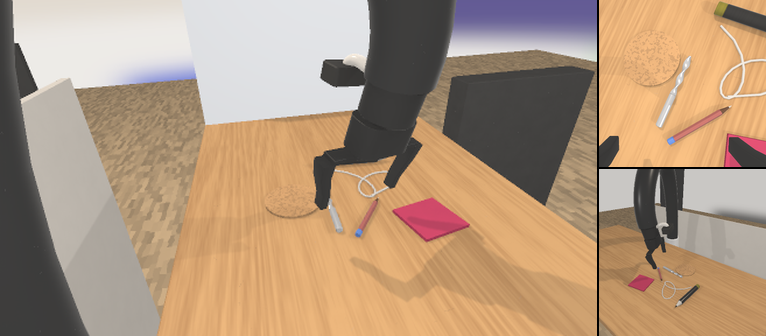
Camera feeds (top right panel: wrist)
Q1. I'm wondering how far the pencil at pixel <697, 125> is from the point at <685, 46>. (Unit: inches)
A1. 4.7

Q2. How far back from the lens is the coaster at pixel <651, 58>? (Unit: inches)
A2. 7.9

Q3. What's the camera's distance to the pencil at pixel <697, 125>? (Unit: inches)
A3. 7.2

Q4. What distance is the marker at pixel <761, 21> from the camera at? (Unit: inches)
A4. 7.9

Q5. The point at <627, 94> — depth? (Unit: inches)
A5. 7.6

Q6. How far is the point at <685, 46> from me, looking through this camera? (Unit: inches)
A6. 8.2

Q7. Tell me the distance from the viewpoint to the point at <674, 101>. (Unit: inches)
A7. 7.7

